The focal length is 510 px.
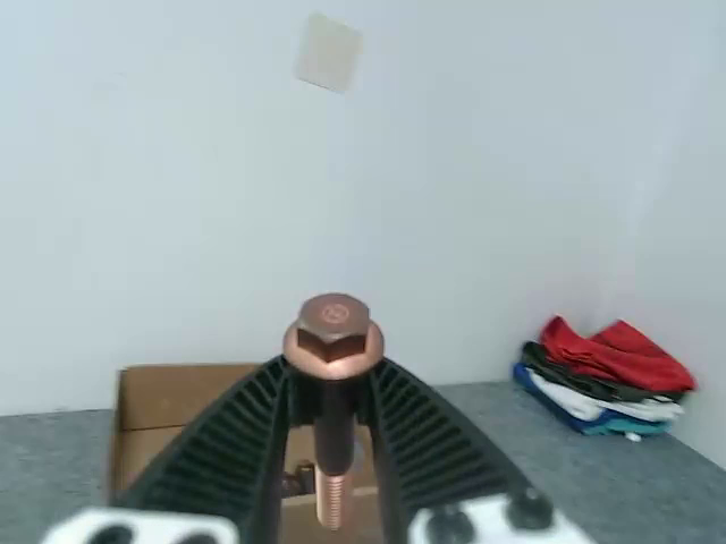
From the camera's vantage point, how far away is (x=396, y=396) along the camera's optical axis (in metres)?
0.102

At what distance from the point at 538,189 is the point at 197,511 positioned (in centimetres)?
66.1

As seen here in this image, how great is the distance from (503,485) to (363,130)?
1.599 feet

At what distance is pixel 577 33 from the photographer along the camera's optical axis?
0.611 metres

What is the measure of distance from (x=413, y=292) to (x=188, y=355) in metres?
0.270

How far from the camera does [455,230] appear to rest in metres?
0.629

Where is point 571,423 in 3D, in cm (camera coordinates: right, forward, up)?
(26.9, 65.8, -19.3)

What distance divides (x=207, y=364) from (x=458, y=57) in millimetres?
411

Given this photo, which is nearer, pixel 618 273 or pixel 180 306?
pixel 180 306

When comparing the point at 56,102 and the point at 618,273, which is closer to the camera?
the point at 56,102

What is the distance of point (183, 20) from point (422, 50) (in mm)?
237

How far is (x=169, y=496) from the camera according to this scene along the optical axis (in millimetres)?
77

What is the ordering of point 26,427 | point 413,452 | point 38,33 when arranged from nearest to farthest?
point 413,452, point 38,33, point 26,427

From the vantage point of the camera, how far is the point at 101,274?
18.23 inches

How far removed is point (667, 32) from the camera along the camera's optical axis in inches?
26.64

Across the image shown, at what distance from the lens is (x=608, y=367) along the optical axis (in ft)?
2.255

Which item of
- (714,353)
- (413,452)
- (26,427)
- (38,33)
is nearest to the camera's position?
(413,452)

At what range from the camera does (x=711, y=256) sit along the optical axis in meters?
0.662

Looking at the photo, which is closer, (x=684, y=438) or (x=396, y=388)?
(x=396, y=388)

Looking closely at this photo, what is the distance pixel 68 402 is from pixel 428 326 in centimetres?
40.6

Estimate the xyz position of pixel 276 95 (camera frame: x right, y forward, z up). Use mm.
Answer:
(-80, 481, 166)

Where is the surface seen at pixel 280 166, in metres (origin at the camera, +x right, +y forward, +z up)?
(-0.080, 0.506, 0.105)

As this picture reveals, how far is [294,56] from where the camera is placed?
47.4cm
